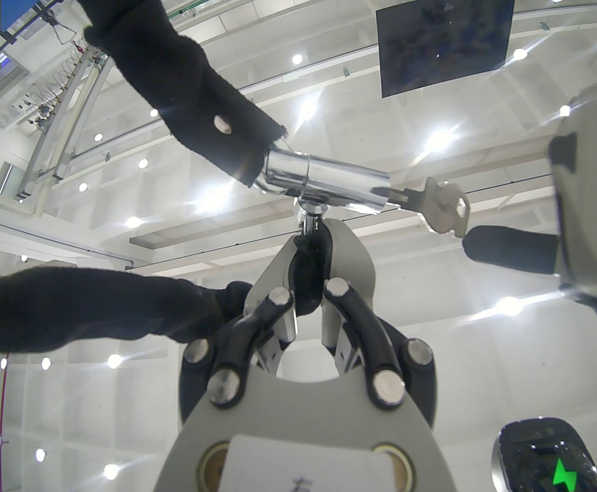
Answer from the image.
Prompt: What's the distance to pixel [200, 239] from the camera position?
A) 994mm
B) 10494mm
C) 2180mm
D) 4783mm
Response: D) 4783mm

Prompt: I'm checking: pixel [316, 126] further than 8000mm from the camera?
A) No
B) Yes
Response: A) No

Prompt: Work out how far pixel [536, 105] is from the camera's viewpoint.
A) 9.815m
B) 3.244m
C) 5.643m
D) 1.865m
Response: B) 3.244m

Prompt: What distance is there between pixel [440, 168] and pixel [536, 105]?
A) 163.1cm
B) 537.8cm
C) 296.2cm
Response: A) 163.1cm

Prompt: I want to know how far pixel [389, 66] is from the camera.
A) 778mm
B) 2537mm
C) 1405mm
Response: B) 2537mm

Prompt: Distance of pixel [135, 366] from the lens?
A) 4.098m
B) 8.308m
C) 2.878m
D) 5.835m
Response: A) 4.098m

